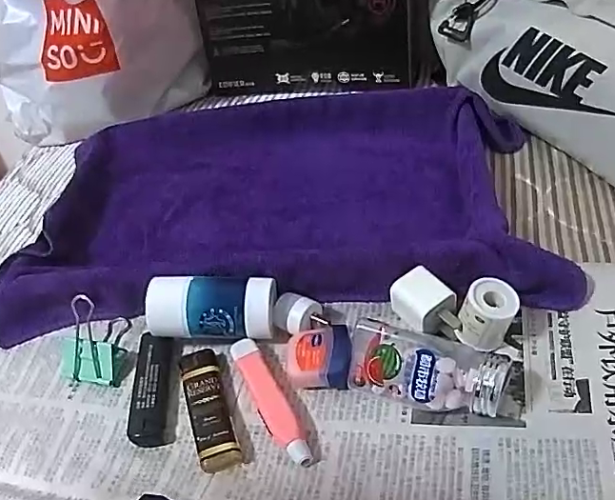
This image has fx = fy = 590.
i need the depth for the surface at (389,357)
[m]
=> 0.286
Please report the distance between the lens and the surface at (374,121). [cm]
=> 48.8
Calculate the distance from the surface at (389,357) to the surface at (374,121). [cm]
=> 26.0
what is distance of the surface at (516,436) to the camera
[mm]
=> 269
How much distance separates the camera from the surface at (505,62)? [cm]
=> 44.5
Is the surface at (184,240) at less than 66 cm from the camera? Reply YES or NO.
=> YES.
